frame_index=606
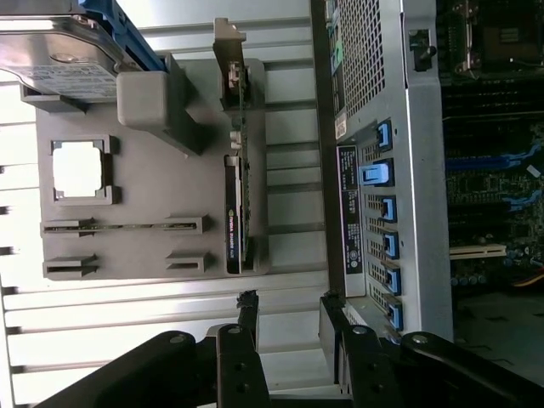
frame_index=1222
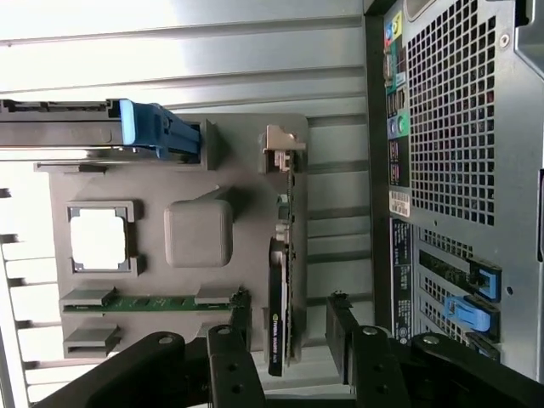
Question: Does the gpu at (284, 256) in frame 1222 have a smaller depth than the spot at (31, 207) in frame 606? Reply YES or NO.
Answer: YES

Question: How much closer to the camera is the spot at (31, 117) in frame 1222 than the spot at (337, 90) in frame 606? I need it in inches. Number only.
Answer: 6.3

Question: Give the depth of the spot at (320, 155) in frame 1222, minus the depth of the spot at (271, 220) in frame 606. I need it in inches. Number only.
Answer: -1.8

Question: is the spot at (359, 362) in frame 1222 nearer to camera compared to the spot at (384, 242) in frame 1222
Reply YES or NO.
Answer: YES

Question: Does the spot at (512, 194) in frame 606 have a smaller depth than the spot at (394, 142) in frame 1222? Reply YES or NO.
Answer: NO

